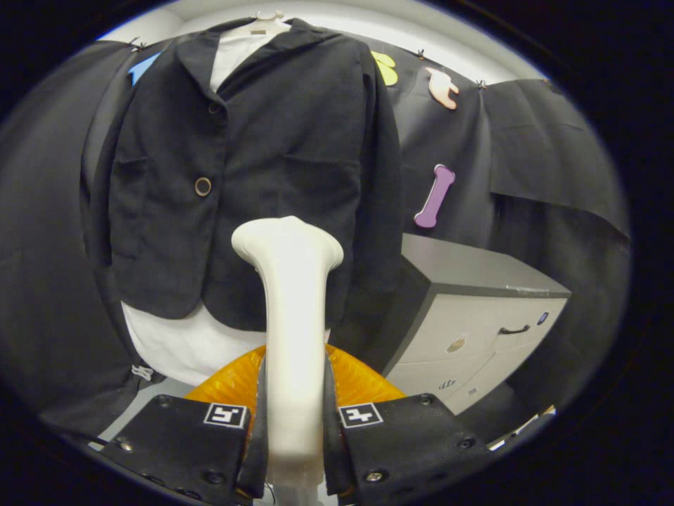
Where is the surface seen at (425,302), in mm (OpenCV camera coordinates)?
(112, 69, 261)

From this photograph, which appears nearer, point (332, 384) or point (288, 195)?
point (332, 384)

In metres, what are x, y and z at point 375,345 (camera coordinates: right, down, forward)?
(0.070, 0.176, 0.349)

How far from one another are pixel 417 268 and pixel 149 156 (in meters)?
0.385

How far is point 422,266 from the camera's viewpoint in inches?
11.48

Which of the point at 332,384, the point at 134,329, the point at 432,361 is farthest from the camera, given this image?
the point at 432,361

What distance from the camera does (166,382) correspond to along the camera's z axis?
775 mm

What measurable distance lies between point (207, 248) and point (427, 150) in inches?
34.02

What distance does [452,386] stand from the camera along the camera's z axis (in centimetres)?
38.6

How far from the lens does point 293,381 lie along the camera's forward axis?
0.096 m

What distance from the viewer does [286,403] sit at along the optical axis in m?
0.086

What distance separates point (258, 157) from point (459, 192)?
924mm

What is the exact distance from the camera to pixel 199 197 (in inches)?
8.38

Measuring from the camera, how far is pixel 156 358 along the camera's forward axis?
23.0cm

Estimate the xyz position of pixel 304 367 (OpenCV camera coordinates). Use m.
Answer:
(-0.015, 0.069, 0.103)

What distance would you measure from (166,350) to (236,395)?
26.6 cm

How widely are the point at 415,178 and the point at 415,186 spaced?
0.123 ft

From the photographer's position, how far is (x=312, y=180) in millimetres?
239

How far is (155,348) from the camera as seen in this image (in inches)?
8.86

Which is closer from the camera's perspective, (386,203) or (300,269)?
(300,269)

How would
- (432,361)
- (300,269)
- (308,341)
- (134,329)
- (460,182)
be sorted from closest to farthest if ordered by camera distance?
(308,341) → (300,269) → (134,329) → (432,361) → (460,182)

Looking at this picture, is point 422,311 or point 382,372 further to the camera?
point 382,372

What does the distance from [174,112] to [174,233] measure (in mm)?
194
